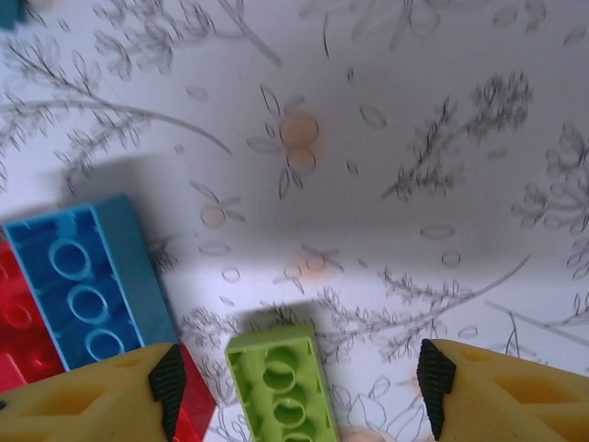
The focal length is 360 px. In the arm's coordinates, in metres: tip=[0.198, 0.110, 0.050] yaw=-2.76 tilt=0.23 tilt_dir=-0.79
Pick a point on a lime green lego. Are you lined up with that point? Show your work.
Lime green lego: at (277, 370)
Spot straight below the gripper: (309, 292)
Offset right in the picture ~ -0.012 m
Offset up in the picture ~ -0.028 m
Picture right, in the arm's axes = (cos(yaw), sin(yaw)) = (cos(-2.76), sin(-2.76)) = (-0.928, -0.372)
Picture up, in the arm's axes = (-sin(yaw), cos(yaw)) = (0.372, -0.928)
Move = offset right * picture right + offset up * picture up = -0.012 * (-0.928, -0.372) + (-0.028) * (0.372, -0.928) = (0.001, 0.030) m
New position = tip + move = (0.198, 0.110) + (0.001, 0.030) = (0.199, 0.140) m
Length of the move = sqrt(0.001**2 + 0.030**2) = 0.030 m
Lined up (within 0.02 m)? 0.030 >= 0.02, so no
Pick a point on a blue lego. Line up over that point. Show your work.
Blue lego: at (83, 257)
Spot straight below the gripper: (309, 292)
Offset right in the picture ~ -0.074 m
Offset up in the picture ~ 0.019 m
Picture right, in the arm's axes = (cos(yaw), sin(yaw)) = (cos(-2.76), sin(-2.76)) = (-0.928, -0.372)
Picture up, in the arm's axes = (-sin(yaw), cos(yaw)) = (0.372, -0.928)
Move = offset right * picture right + offset up * picture up = -0.074 * (-0.928, -0.372) + 0.019 * (0.372, -0.928) = (0.076, 0.010) m
New position = tip + move = (0.198, 0.110) + (0.076, 0.010) = (0.274, 0.120) m
Length of the move = sqrt(0.076**2 + 0.010**2) = 0.077 m
Lined up to begin with (within 0.02 m)? 0.077 >= 0.02, so no
